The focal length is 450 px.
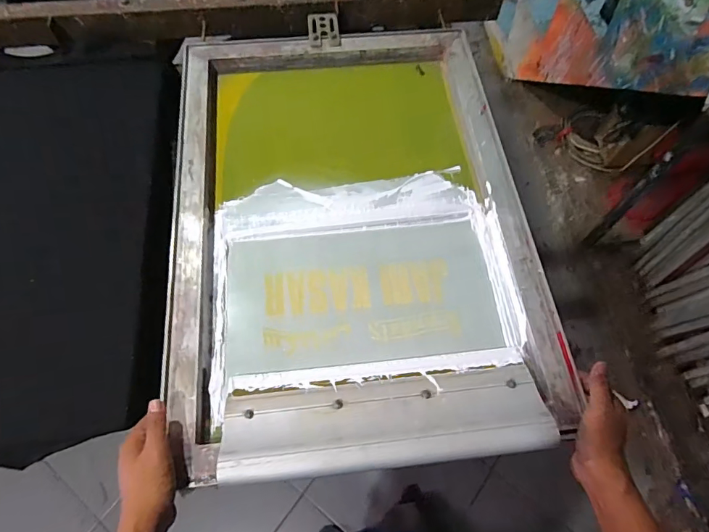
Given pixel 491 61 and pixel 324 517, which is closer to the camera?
pixel 324 517

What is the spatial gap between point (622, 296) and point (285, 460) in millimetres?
1352

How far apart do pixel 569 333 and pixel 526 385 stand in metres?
1.32

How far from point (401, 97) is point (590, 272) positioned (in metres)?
1.11

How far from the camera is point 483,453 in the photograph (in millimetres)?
461

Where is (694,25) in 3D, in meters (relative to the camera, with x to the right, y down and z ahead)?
(0.821, -0.581, 1.096)

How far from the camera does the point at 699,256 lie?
126.3 cm

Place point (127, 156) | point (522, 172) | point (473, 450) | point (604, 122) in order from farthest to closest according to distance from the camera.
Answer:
point (522, 172)
point (604, 122)
point (127, 156)
point (473, 450)

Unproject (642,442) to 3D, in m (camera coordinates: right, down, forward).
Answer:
(0.854, 0.523, 1.345)

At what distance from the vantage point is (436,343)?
56.7 centimetres

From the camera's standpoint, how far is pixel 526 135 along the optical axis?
187.7 centimetres

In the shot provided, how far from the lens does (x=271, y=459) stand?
45.8 cm

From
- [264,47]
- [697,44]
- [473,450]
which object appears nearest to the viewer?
[473,450]

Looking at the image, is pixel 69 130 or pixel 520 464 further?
pixel 520 464

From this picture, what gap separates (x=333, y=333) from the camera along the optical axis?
577 mm

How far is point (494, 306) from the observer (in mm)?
595

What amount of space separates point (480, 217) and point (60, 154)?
775mm

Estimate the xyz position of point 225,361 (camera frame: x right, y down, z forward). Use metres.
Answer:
(-0.157, 0.116, 0.554)

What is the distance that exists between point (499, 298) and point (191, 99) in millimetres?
543

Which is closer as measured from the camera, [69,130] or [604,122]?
[69,130]

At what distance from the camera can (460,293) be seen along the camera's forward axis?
0.60 metres

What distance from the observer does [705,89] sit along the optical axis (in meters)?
1.04

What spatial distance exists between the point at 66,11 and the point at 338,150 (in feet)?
1.73
